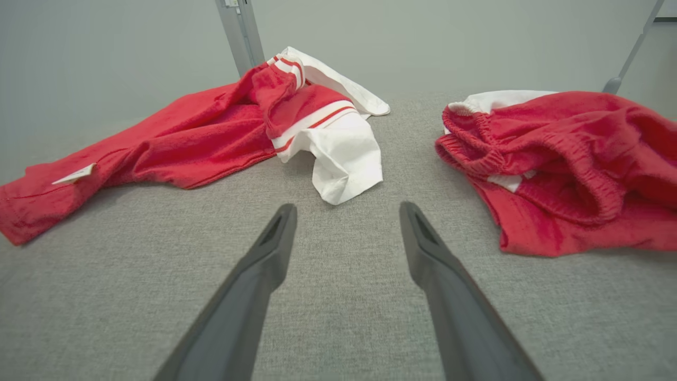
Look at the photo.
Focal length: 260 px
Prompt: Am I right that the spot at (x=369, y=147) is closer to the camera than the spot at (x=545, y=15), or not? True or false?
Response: True.

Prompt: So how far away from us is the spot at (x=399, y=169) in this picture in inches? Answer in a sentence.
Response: Relative to the camera, the spot at (x=399, y=169) sits at a depth of 9.2 in.

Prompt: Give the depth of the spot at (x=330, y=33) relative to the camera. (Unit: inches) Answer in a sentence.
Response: The spot at (x=330, y=33) appears at a camera distance of 24.2 in.

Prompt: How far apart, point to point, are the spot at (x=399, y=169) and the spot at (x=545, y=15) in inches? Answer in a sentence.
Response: The Euclidean distance from the spot at (x=399, y=169) to the spot at (x=545, y=15) measures 27.2 in.

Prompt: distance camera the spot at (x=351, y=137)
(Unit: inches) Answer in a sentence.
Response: The camera sees the spot at (x=351, y=137) at a depth of 8.4 in.

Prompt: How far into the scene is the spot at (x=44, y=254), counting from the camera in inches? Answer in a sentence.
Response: Seen from the camera, the spot at (x=44, y=254) lies at a depth of 7.5 in.

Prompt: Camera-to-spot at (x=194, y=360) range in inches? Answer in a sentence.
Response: The distance between the lens and the spot at (x=194, y=360) is 2.1 in.

